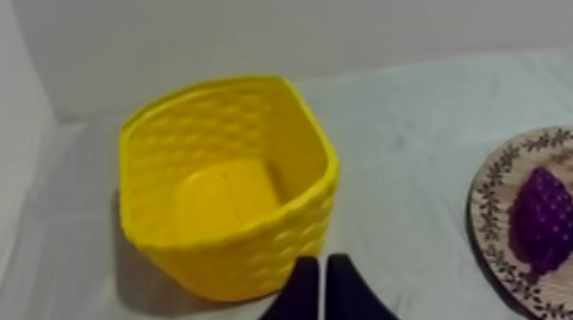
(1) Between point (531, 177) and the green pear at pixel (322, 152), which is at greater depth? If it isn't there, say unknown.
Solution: unknown
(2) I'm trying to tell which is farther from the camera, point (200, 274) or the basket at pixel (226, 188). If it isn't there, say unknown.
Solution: the basket at pixel (226, 188)
